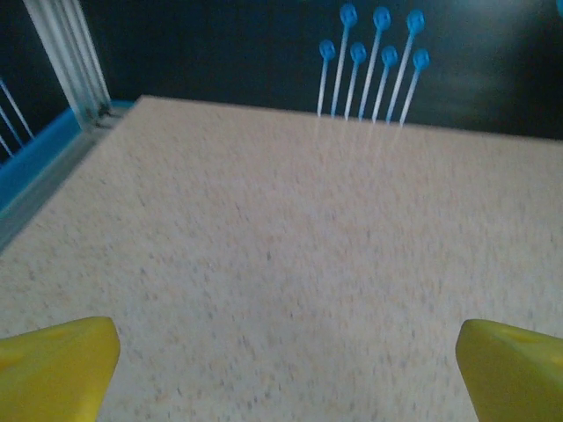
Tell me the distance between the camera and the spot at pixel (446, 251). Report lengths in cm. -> about 31 cm
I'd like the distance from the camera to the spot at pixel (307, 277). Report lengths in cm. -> about 28 cm
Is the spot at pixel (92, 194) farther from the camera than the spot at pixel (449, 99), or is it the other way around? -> the spot at pixel (449, 99)
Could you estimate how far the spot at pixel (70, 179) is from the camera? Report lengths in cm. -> about 35 cm
